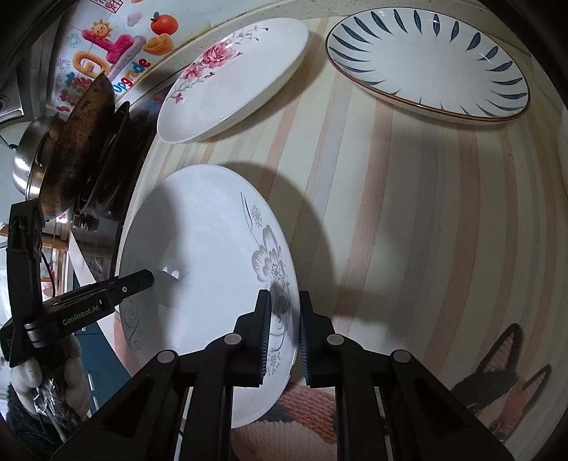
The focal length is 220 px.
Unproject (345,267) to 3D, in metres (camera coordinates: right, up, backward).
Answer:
(0.039, -0.018, -0.132)

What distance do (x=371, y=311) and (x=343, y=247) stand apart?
0.04m

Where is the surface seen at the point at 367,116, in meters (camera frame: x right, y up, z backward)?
(0.064, 0.093, -0.138)

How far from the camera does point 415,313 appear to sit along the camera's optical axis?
10.8cm

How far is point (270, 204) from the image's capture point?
16.3 centimetres

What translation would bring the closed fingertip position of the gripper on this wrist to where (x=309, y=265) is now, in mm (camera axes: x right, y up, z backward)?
(17, 19, -14)

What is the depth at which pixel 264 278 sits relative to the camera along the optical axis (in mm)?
142

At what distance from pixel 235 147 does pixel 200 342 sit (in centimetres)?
18.3

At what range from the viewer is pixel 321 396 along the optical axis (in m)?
0.12

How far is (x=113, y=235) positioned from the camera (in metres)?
0.30

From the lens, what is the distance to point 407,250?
0.12 m

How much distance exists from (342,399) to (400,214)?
0.359 feet

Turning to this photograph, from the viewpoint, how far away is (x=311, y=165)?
0.502ft

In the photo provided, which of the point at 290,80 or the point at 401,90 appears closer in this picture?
the point at 401,90

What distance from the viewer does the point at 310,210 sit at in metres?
0.15

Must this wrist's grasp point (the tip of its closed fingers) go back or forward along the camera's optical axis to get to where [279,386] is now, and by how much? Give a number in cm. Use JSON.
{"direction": "back", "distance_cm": 2.1}

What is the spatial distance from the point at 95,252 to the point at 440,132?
23.06 inches

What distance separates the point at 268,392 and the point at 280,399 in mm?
35

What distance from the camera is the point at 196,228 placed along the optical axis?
18.6 cm

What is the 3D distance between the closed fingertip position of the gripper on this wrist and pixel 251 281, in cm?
3.2

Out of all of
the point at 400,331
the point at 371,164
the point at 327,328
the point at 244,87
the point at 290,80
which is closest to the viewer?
the point at 327,328

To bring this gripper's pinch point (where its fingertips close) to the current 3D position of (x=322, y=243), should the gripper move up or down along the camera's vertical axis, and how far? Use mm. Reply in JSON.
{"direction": "up", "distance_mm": 34}

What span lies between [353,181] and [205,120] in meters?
0.19

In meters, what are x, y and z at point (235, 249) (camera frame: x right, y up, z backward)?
(-0.035, -0.008, -0.163)

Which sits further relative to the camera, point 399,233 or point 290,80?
point 290,80

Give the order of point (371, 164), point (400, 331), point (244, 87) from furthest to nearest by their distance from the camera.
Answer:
point (244, 87) > point (371, 164) > point (400, 331)
